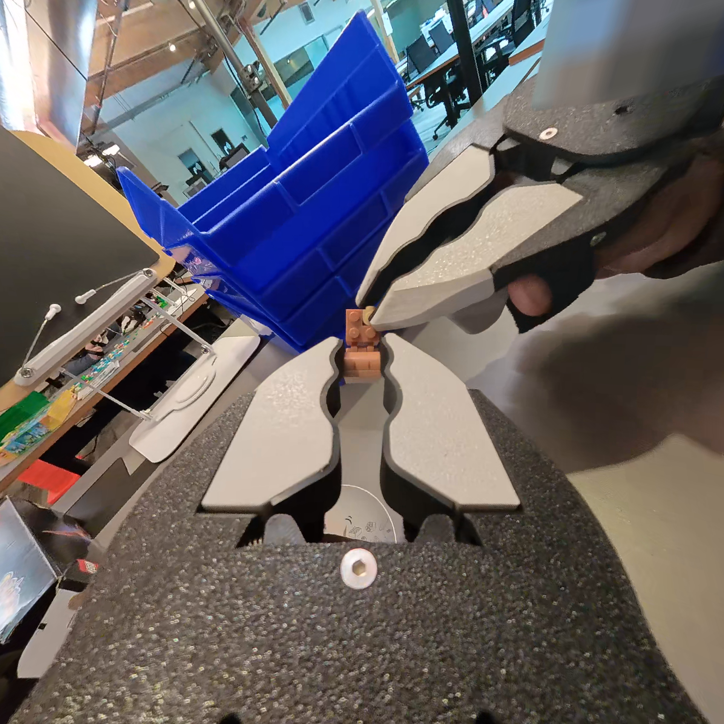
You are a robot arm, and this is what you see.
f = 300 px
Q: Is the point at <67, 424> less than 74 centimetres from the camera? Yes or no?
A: No.
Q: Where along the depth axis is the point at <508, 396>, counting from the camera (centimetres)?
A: 21.6 centimetres.
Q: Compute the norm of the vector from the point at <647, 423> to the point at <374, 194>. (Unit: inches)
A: 9.5 inches.
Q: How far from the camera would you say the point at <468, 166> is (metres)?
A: 0.142 metres.
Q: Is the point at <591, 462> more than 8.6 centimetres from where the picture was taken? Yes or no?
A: Yes.
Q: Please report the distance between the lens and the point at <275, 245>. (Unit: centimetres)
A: 22.0 centimetres.
